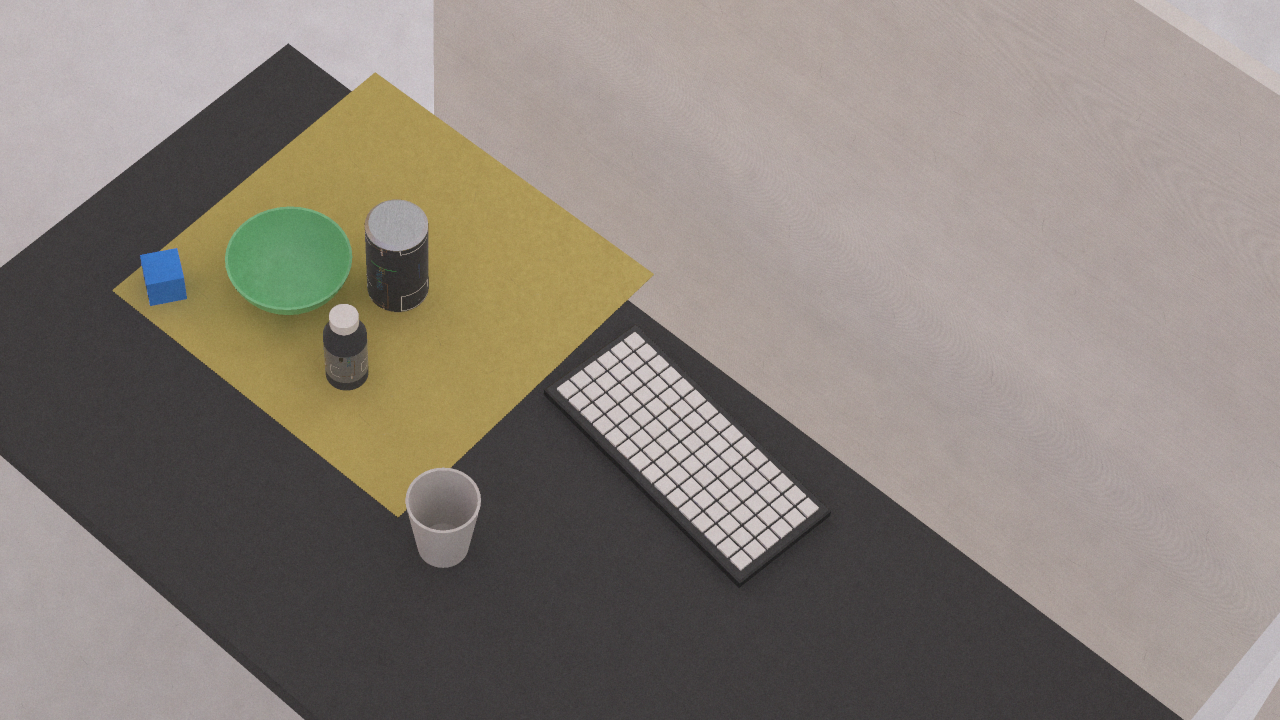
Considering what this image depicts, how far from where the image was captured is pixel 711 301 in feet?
10.47

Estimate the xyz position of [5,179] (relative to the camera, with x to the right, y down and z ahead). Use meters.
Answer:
(-0.942, -0.268, 3.813)

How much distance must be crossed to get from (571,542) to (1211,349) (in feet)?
2.21

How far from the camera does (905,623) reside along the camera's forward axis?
8.504 feet

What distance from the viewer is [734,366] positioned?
3.26 metres

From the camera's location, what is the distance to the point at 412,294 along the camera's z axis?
8.957 feet

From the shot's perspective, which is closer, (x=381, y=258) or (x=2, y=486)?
(x=381, y=258)

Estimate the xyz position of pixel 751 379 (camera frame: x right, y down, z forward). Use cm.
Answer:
(14.1, 2.5, 324.9)

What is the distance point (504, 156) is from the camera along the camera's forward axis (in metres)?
3.32

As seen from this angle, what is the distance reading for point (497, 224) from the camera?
2.83 metres

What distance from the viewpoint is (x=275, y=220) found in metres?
2.77

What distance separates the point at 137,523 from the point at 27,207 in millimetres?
1314

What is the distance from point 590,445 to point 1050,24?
2.137 ft

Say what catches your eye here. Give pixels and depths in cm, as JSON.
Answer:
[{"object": "can", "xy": [397, 255], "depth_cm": 266.2}, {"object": "keyboard", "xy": [687, 455], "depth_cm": 266.3}]

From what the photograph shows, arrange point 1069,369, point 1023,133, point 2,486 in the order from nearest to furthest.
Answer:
point 1023,133 < point 1069,369 < point 2,486

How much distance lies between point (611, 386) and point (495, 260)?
0.21 m

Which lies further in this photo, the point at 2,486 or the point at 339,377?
the point at 2,486

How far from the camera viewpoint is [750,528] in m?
2.62
